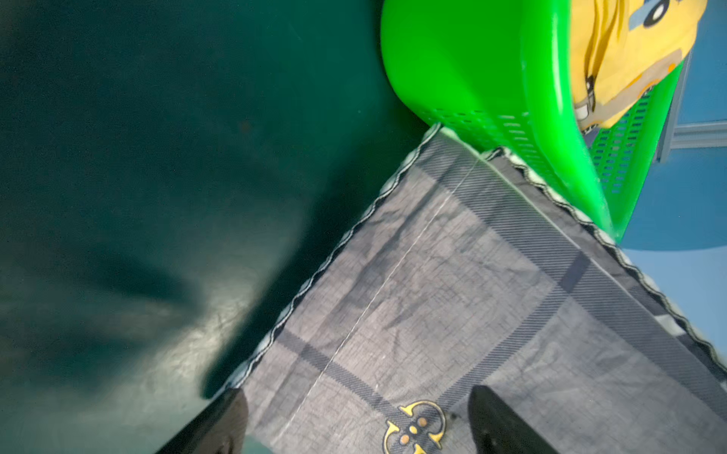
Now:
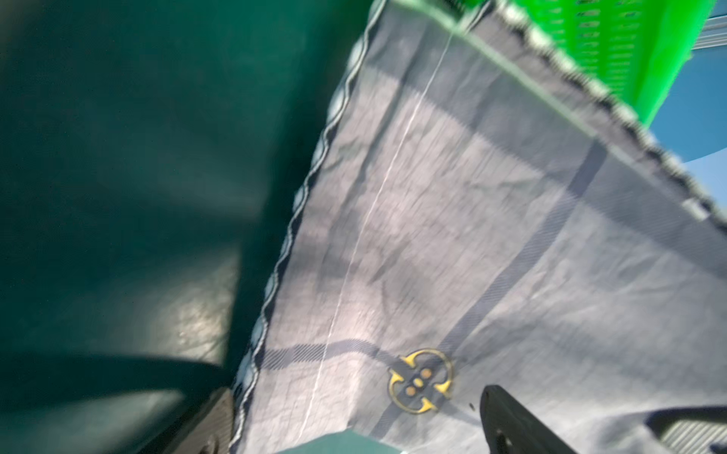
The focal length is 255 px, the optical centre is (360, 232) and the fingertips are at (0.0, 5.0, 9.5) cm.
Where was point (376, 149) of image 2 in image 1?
[411, 220]
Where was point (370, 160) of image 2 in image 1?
[405, 227]
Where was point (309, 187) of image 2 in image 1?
[354, 231]
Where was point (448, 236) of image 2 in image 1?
[459, 302]
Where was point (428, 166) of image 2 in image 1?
[450, 242]
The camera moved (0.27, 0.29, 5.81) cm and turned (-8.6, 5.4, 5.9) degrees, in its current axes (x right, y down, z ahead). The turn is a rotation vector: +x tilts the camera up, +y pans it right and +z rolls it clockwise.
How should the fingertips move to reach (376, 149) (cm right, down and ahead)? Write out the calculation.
In image 1: (411, 220)
Lens distortion: small, but non-square pixels can throw off triangulation
Depth ≈ 9.3 cm
Right of the camera ≈ 0.6 cm
Down from the camera ≈ -2.8 cm
Offset = (right, down, depth) - fingertips = (0.6, -2.8, 9.3) - (0.0, 5.0, 9.5) = (0.6, -7.8, -0.2) cm
Is that point where the fingertips would close? no
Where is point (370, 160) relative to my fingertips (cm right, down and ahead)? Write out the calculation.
In image 1: (405, 227)
Lens distortion: small, but non-square pixels can throw off triangulation
Depth ≈ 9.3 cm
Right of the camera = (x - centre x) * depth / focal length = (370 - 360) * 9.3 / 255 = 0.4 cm
Down from the camera = (y - centre y) * depth / focal length = (160 - 232) * 9.3 / 255 = -2.6 cm
Offset = (right, down, depth) - fingertips = (0.4, -2.6, 9.3) - (0.0, 5.0, 9.5) = (0.4, -7.6, -0.2) cm
Is that point where the fingertips would close? no
